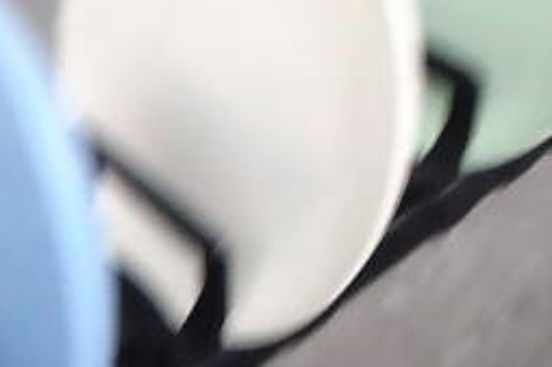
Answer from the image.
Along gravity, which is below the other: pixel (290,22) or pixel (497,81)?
pixel (497,81)
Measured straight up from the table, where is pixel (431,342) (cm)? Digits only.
0.0
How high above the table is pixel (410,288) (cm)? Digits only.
0.0
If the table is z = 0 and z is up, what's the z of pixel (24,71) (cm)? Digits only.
18.8
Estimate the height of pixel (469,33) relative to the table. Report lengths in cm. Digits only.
6.3
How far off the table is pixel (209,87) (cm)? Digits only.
8.5
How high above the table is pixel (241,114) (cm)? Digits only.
8.3
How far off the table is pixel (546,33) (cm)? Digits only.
7.9
